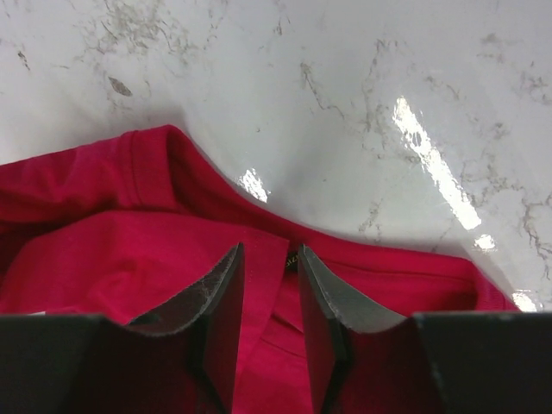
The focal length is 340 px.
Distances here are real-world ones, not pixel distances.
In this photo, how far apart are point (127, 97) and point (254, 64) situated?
0.067m

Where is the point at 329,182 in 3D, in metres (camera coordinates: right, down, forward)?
(0.026, -0.012, 0.158)

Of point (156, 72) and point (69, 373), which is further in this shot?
point (156, 72)

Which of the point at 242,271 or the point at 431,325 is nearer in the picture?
the point at 431,325

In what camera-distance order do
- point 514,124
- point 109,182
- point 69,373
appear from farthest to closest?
point 109,182 > point 514,124 > point 69,373

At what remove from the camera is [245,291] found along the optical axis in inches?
6.97

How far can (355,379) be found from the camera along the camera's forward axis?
5.7 centimetres

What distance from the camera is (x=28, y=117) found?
18.3 cm

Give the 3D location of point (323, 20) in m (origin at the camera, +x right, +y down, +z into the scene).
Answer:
(0.020, -0.076, 0.135)

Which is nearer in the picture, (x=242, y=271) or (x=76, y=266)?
(x=242, y=271)

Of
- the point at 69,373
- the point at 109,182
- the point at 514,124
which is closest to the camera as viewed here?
the point at 69,373

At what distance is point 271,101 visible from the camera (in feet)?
0.495

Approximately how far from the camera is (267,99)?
0.151m

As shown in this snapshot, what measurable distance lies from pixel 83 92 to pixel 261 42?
9.7 centimetres

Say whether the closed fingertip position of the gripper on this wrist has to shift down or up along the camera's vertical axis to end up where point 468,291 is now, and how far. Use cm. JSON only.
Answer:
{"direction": "down", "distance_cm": 1.8}

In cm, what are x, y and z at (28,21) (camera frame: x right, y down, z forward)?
(-12.0, -9.0, 16.3)

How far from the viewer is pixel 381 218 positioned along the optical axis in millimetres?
159

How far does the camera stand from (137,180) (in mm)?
155

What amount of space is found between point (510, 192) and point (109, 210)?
18.1 centimetres

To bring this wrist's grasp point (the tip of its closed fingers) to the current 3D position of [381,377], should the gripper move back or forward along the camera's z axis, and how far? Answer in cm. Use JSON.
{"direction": "back", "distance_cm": 10.2}

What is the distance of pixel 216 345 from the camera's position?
0.082 metres

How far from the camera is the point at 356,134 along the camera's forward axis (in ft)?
0.485

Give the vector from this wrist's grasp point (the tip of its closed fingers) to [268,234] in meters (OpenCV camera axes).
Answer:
(-0.001, -0.008, 0.017)

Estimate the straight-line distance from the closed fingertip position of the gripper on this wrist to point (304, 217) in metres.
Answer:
0.030

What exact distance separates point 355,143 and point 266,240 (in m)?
0.062
